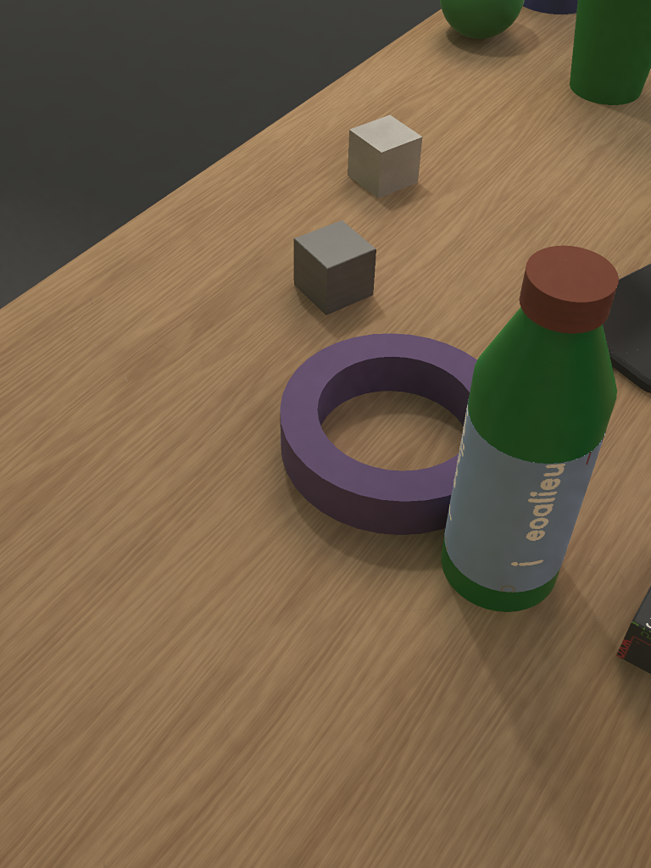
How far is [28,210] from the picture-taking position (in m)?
1.806

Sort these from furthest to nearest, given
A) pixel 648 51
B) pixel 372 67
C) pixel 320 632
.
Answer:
pixel 372 67 → pixel 648 51 → pixel 320 632

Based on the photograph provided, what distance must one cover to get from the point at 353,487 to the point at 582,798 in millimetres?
155

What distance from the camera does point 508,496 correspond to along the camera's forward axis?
36.7cm

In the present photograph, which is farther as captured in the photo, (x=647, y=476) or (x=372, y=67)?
(x=372, y=67)

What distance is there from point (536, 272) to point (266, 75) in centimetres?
201.2

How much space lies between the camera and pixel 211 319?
547mm

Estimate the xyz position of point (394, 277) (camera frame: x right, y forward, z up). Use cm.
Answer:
(4.0, 57.6, 9.2)

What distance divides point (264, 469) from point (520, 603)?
0.137m

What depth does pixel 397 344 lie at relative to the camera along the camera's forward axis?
1.639 ft

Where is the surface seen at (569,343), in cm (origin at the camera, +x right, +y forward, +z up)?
(8.0, 32.5, 3.0)

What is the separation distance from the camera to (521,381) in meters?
0.335

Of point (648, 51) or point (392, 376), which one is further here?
point (648, 51)

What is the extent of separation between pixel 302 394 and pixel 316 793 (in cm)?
18.8

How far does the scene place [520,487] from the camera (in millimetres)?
361

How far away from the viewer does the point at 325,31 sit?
2331 mm

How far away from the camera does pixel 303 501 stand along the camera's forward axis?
0.459 m
